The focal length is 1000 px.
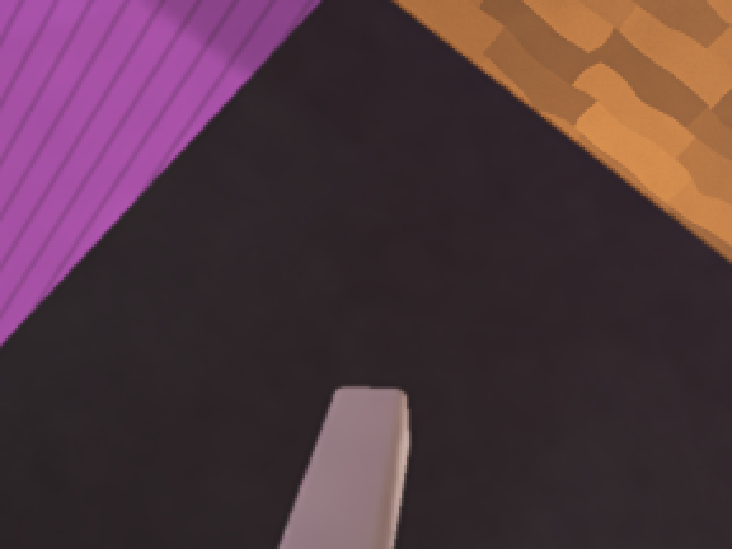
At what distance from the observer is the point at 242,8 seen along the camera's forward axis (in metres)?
1.288

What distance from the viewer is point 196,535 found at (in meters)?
0.577

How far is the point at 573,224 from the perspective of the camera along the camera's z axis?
98.9 cm

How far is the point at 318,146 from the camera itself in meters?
0.841

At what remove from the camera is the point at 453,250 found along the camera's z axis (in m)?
0.854
